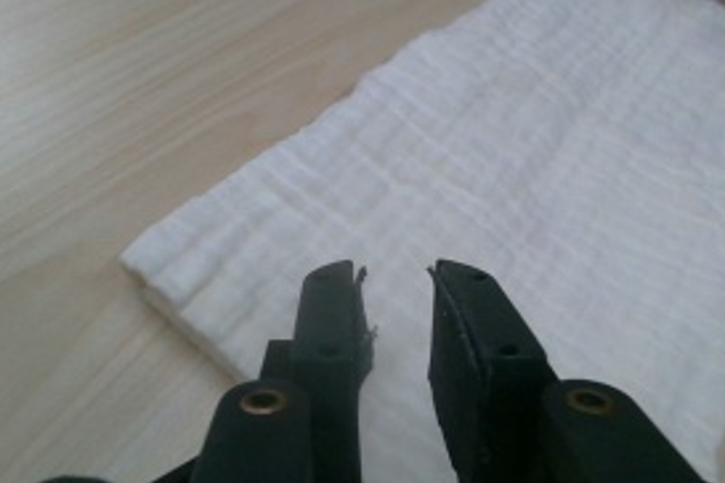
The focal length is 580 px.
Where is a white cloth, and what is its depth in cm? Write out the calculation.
Pixel: (572, 147)
Opposite edges: (406, 46), (712, 476)
Size in pixels = sqrt((712 - 406)^2 + (476 - 46)^2) = 528 px
Real size: about 18.0 cm
Depth = focal length * real size / size in pixels = 580 * 18.0 / 528 = 19.8 cm
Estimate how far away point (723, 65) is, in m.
0.257
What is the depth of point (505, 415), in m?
0.076
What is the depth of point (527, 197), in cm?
19.4
